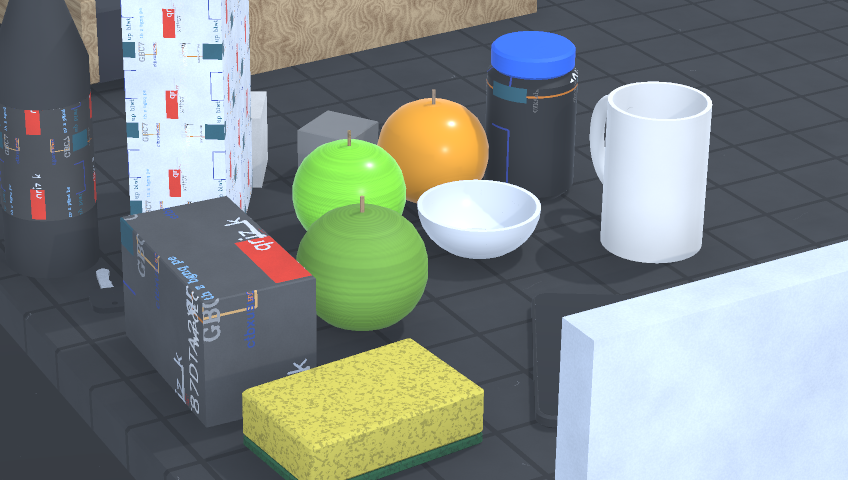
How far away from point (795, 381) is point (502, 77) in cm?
68.8

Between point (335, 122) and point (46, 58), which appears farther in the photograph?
point (335, 122)

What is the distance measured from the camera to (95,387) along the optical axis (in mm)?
1289

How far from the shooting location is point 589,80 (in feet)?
5.683

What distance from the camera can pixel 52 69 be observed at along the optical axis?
1.356m

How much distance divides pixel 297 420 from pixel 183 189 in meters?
0.234

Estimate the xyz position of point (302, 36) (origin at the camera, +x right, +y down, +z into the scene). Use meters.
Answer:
(-0.095, -0.159, 1.746)

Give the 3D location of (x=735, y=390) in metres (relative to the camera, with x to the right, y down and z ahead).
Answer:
(0.114, 0.055, 0.816)

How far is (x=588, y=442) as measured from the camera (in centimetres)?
78.8

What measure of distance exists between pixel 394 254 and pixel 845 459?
1.625 ft

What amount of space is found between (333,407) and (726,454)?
16.14 inches

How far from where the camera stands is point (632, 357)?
2.569 feet

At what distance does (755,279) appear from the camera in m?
0.815

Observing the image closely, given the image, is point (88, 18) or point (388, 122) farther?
point (88, 18)

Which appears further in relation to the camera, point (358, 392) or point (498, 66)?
point (498, 66)

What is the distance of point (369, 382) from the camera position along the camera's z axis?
122.9cm

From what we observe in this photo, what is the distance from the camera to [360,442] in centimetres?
118.5
